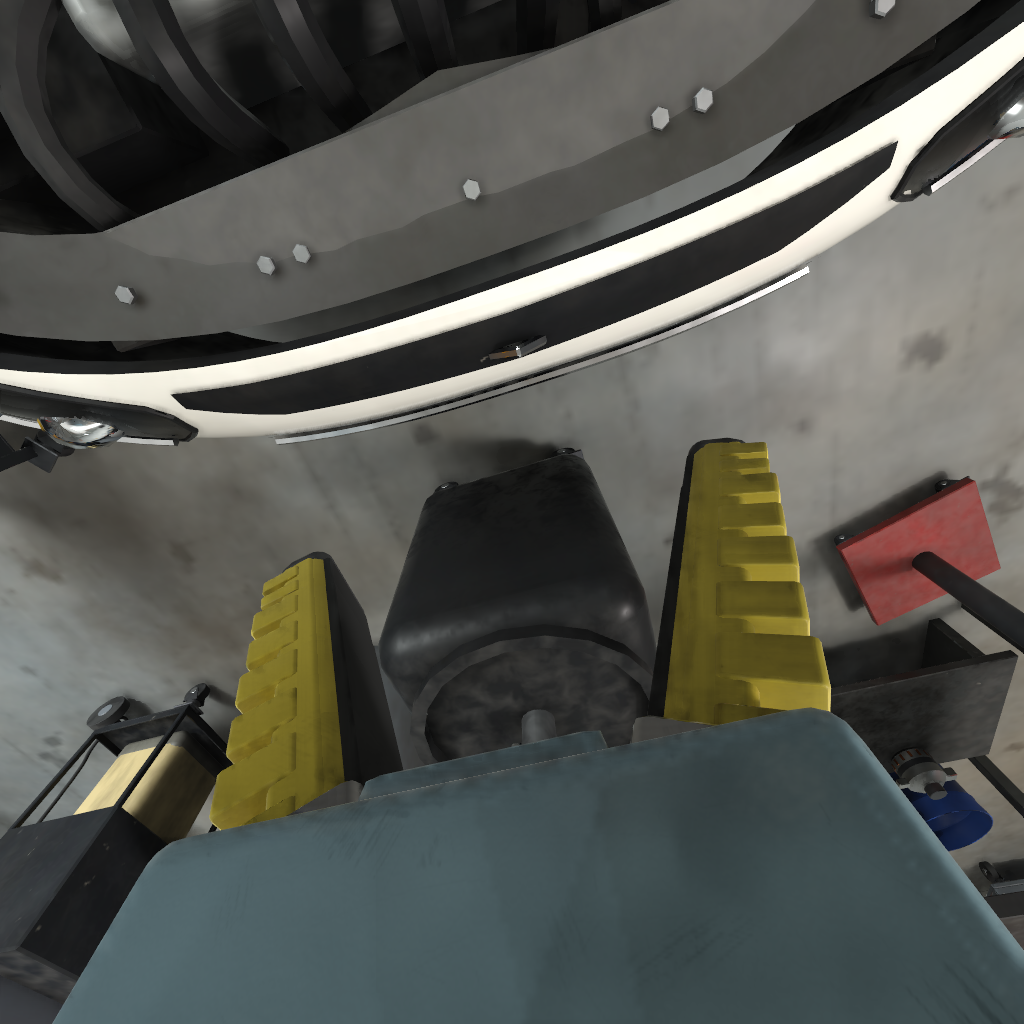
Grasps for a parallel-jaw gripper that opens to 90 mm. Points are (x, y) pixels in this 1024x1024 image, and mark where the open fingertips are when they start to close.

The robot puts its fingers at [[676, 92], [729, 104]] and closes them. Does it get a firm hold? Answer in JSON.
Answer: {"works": true}

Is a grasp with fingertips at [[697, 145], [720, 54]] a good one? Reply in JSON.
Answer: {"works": false, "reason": "blocked"}

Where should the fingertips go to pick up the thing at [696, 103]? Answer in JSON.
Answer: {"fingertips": [[673, 96], [731, 102]]}

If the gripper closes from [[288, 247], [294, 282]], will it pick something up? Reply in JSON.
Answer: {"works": false, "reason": "misses"}

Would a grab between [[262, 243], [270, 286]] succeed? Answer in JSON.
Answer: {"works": true}

